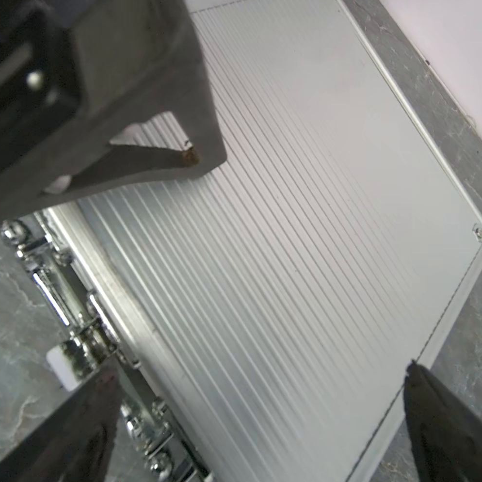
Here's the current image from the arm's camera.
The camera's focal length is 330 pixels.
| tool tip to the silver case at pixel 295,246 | 3.9 in |
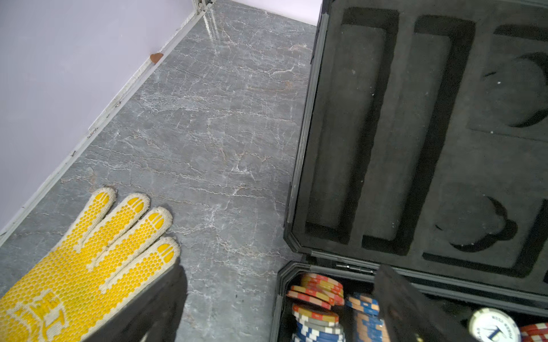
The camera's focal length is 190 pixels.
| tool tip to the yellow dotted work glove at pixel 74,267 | 9.6 in |
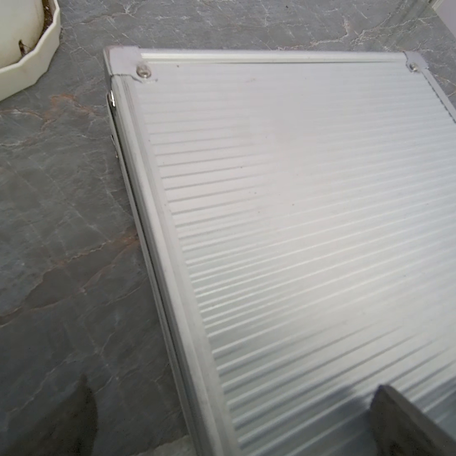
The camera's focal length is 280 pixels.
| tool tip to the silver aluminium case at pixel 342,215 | 3.4 in |
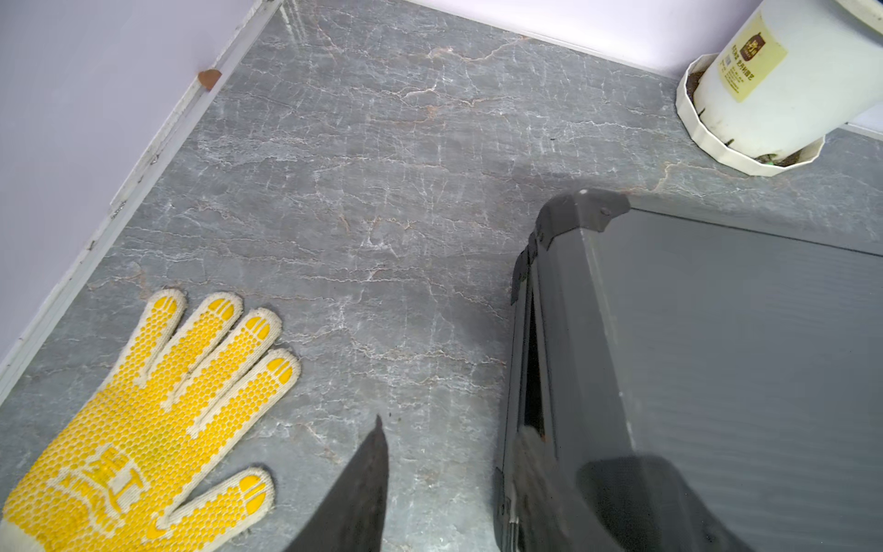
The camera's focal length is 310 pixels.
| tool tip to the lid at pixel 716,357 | 5.5 in |
